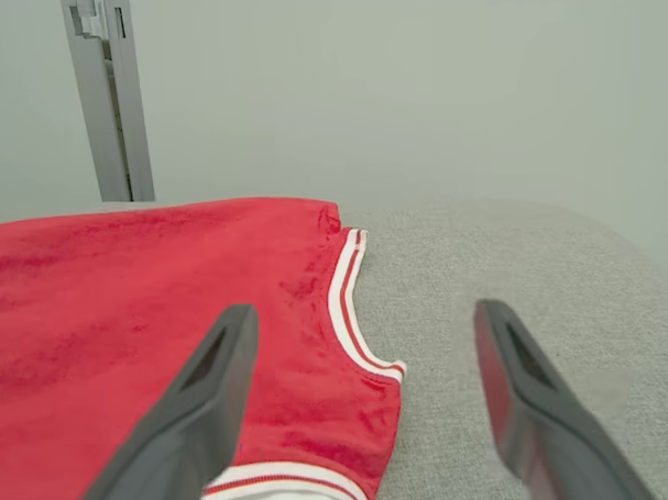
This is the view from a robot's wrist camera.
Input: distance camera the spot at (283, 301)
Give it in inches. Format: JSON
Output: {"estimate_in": 12.5}
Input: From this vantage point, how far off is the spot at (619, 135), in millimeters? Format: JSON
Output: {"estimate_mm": 826}
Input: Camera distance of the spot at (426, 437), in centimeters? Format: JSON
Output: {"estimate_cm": 25.6}
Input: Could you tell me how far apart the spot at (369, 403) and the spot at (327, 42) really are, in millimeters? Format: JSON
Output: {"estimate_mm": 590}
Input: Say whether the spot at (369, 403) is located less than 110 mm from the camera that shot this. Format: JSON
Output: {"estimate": false}
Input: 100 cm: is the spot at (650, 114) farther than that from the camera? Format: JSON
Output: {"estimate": false}
